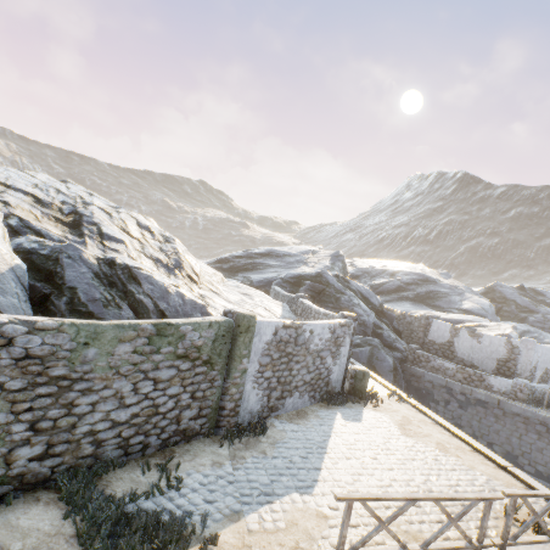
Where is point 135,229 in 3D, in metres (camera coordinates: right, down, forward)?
(-6.22, -2.00, 18.54)

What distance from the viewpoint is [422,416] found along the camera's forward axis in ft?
45.8

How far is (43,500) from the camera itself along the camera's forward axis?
6.79 m

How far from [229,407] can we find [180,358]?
2.16 m

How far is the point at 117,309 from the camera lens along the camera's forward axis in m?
10.4

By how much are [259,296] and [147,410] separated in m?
14.0

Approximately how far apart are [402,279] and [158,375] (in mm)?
29565

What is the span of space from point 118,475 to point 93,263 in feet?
18.0

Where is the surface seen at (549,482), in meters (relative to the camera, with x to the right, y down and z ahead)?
(12.58, 9.53, 16.25)

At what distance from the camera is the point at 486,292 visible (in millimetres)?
41071

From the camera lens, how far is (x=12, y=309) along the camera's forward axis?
9.32m

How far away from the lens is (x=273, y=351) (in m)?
11.3

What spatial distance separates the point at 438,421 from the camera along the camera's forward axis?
13374mm

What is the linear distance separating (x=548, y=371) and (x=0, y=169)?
92.8ft

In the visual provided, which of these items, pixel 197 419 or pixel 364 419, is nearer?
pixel 197 419

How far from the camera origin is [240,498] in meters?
7.53

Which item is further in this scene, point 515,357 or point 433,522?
point 515,357

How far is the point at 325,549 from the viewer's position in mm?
6407

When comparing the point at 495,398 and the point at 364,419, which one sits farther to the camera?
the point at 495,398

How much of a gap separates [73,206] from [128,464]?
40.0 ft

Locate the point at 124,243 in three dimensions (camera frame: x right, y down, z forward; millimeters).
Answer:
(-5640, -1124, 15584)

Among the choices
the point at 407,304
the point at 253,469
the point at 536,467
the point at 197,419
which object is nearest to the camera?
the point at 253,469

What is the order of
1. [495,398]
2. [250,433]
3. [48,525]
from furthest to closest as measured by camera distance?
[495,398]
[250,433]
[48,525]
